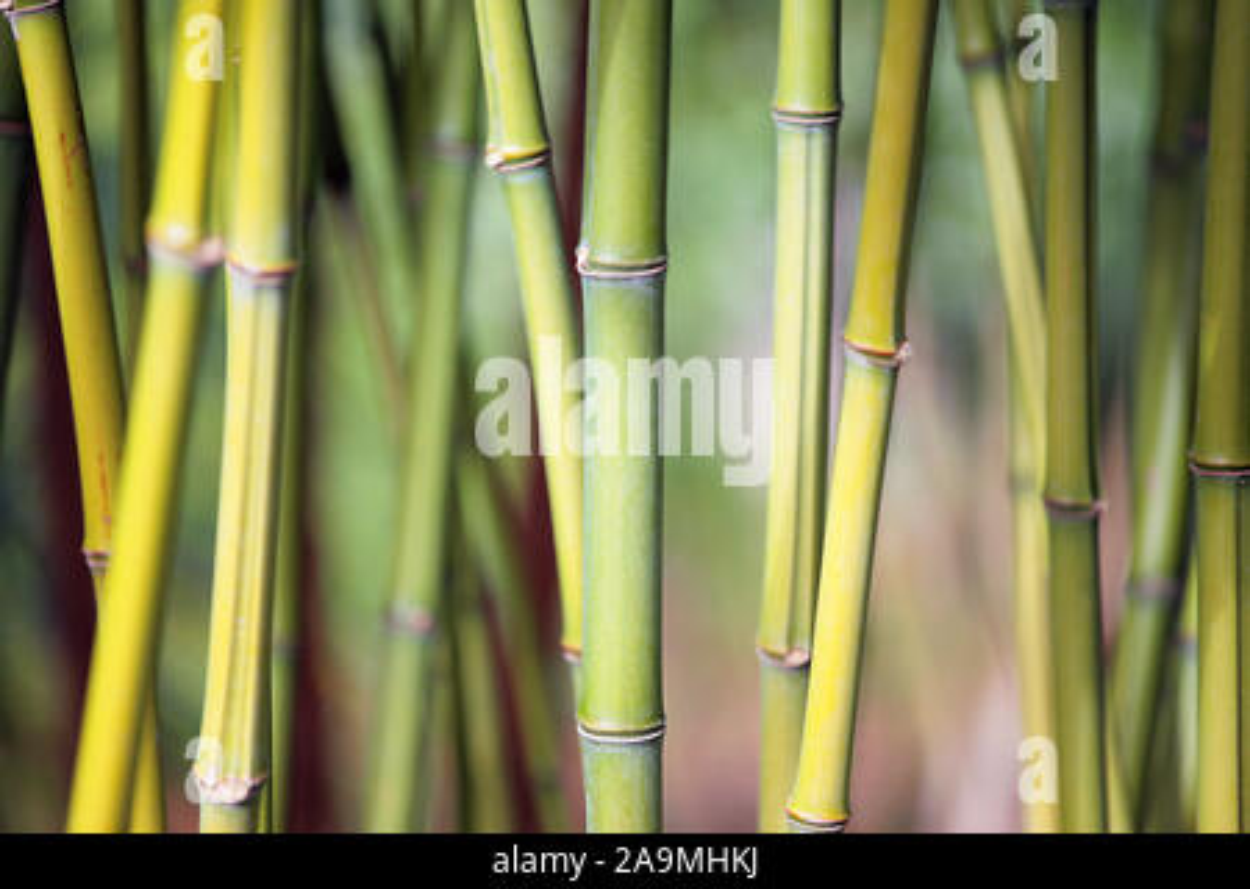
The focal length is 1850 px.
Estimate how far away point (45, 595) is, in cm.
100.6
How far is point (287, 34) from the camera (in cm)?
72.0
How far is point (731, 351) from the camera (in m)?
1.01
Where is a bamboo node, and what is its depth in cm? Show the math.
Location: (620, 268)
Opposite edges: (579, 268), (668, 268)
Apparent size = 668 - 579 = 89 px
Real size ≈ 3.6 cm
Depth = focal length * real size / apparent size = 1850 * 3.6 / 89 = 74.8 cm
